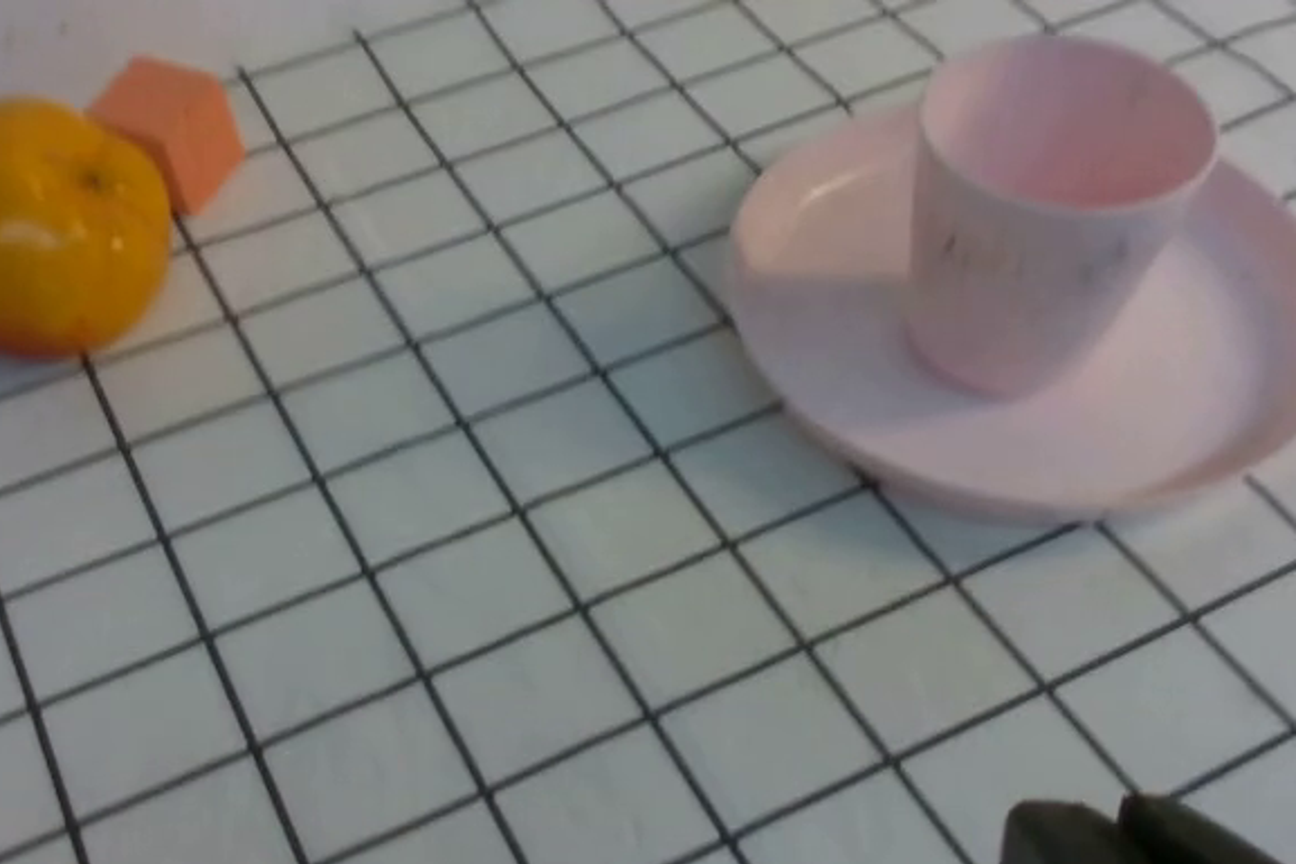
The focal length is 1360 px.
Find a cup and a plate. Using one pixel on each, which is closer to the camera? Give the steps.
Cup: at (1054, 214), depth ≈ 35.1 cm
Plate: at (1184, 382), depth ≈ 42.1 cm
Comparison: 35.1 < 42.1
Closer to the camera: cup
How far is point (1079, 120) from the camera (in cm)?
39.7
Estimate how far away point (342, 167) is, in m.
0.499
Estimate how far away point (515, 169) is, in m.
0.496
